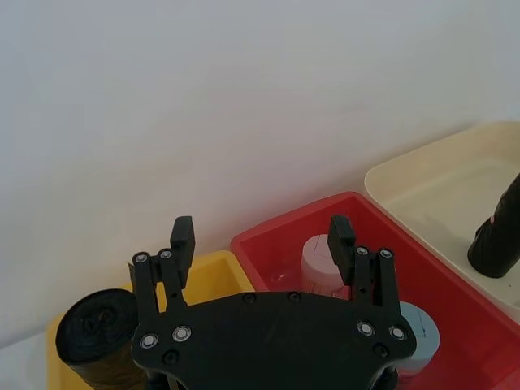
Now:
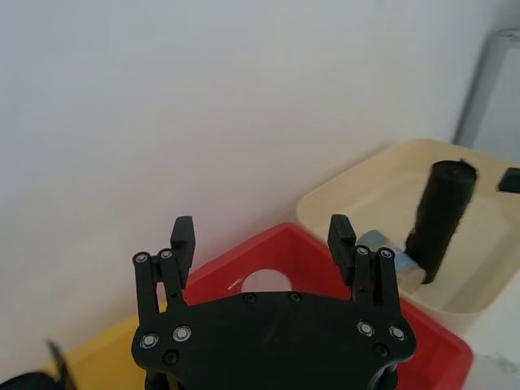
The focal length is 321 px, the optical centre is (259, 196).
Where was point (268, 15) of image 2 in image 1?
out of view
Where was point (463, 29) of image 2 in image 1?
out of view
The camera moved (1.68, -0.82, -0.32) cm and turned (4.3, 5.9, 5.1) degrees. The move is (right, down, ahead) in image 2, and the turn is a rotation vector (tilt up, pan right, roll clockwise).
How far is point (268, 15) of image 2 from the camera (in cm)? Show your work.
Same point in image 1: out of view, so can't triangulate
Depth ≈ 36.1 cm
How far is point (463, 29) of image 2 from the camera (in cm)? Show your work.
Same point in image 1: out of view, so can't triangulate
Depth ≈ 63.9 cm
